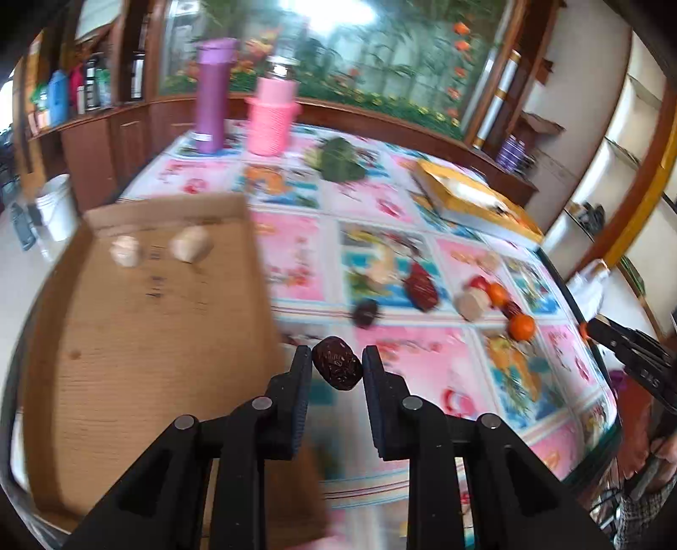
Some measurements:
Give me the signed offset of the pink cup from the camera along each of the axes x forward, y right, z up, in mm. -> [367, -113, 278]
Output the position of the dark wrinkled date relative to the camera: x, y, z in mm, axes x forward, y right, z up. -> [121, 0, -41]
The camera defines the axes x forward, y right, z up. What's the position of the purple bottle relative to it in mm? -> [317, -213, 323]
